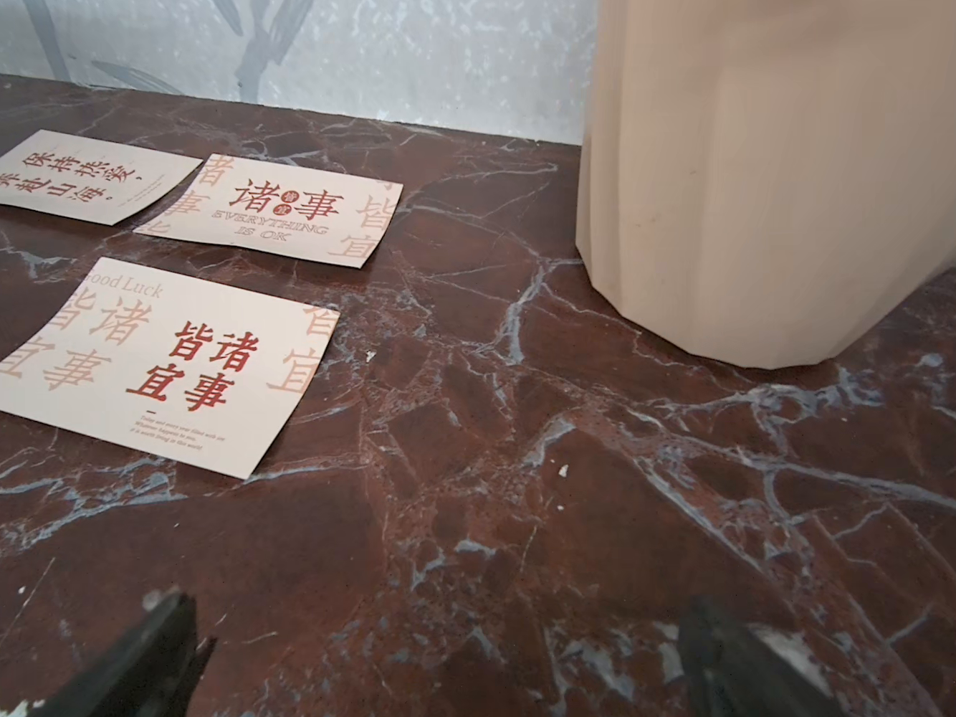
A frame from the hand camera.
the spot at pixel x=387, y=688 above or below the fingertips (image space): below
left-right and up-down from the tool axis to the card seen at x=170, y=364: left 5 inches; down 1 inch
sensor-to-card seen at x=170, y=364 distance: 9 inches
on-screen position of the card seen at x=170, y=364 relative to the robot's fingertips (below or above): above
